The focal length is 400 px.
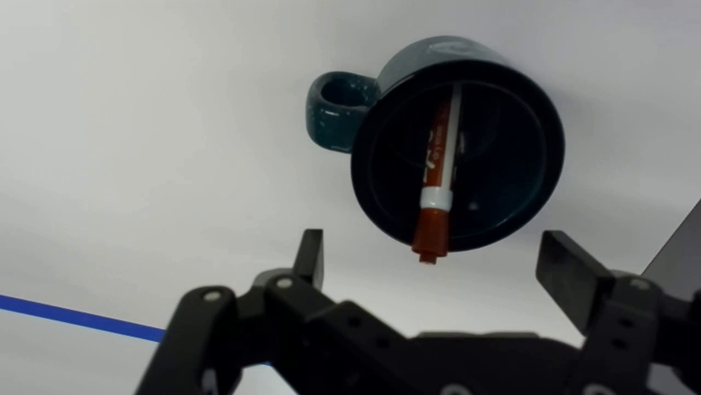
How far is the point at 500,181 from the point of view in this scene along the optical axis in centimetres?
23.9

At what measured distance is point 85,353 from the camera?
476 millimetres

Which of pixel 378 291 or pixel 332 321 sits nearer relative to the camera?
pixel 332 321

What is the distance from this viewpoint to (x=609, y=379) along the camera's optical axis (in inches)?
2.84

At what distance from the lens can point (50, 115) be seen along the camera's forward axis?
0.304 meters

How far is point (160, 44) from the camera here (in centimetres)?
26.8

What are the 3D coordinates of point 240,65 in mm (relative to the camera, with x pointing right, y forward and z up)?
(-75, 270, 90)

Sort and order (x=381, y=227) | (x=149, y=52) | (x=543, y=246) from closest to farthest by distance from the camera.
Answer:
(x=543, y=246) < (x=381, y=227) < (x=149, y=52)

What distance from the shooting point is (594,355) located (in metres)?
0.079

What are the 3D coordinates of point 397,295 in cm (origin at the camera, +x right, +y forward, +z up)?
(4.2, 37.3, -9.0)

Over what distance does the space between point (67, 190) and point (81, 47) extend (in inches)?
5.21

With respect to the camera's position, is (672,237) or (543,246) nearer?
(543,246)

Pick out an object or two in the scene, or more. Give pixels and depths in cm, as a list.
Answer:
- red marker (440, 170): 22.5 cm

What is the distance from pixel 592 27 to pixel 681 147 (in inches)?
4.34

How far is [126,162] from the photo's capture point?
12.67 inches

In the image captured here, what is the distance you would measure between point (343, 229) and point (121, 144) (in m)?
0.187

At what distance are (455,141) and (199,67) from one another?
0.178 m

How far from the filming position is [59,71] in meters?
0.284
